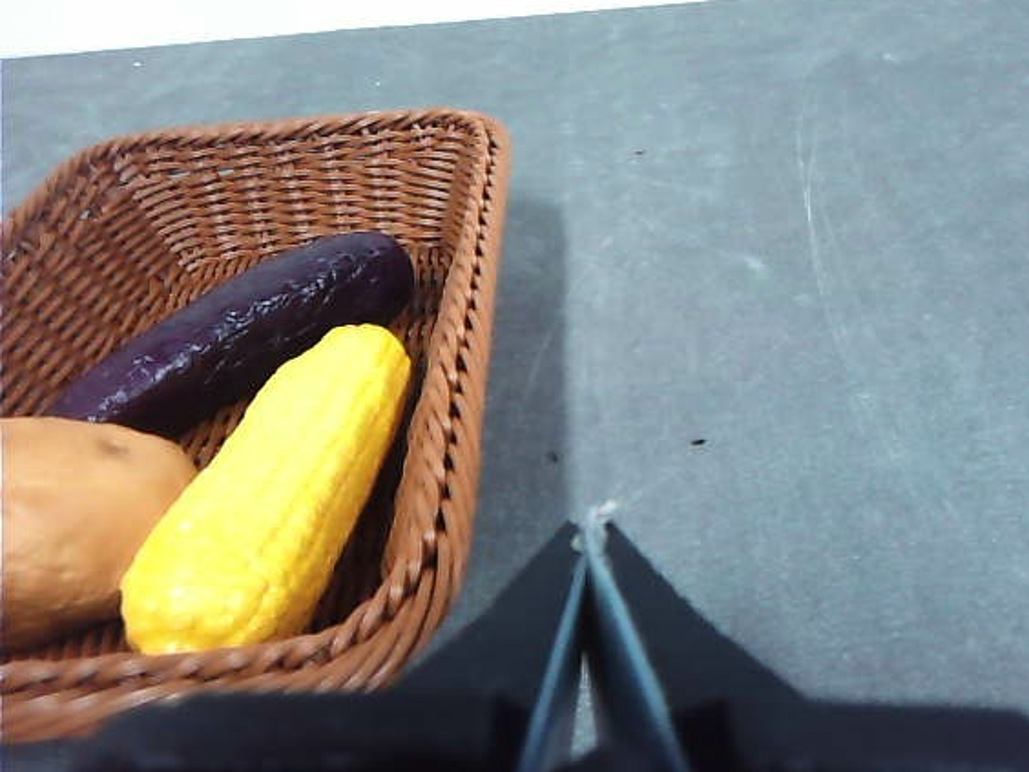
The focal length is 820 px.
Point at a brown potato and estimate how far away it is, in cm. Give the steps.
Pixel: (64, 519)
Opposite edges: (98, 424), (98, 619)
Span in the image = 619 - 424 = 195 px
True span ~ 5.1 cm
Distance from the camera = focal length * true span / span in the image = 820 * 5.1 / 195 = 21.4 cm
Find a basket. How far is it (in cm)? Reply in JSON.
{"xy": [458, 309], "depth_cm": 25.9}
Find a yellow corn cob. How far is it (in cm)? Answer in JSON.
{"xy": [276, 493], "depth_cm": 21.5}
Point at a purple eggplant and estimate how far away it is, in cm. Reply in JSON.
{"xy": [239, 331], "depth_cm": 28.8}
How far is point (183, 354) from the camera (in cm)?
28.0
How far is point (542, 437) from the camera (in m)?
0.304
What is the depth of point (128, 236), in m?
0.364
